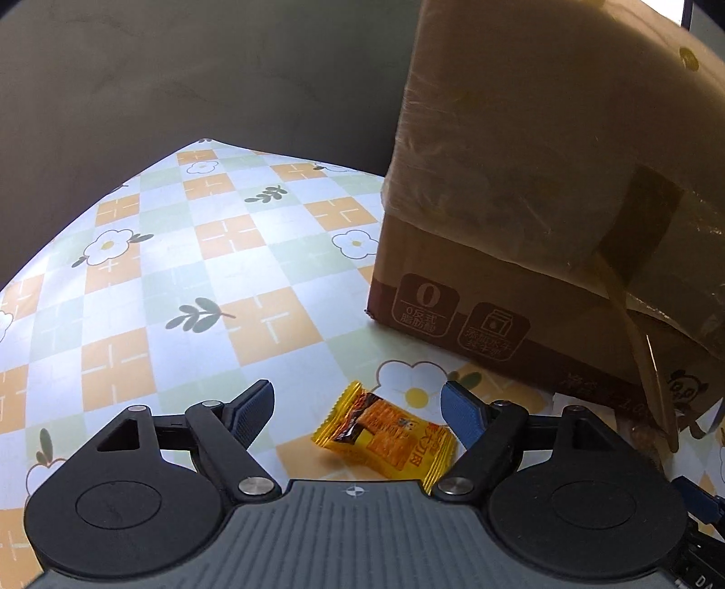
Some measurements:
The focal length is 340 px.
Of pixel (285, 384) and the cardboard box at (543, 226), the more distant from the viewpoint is pixel (285, 384).
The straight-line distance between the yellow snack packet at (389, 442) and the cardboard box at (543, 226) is 11.1 cm.
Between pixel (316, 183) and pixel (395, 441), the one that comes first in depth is pixel (395, 441).
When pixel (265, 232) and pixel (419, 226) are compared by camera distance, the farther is pixel (265, 232).
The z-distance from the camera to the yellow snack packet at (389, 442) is 13.8 cm.
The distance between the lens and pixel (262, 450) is 14.5 cm.
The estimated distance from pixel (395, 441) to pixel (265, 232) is 18.9 cm.
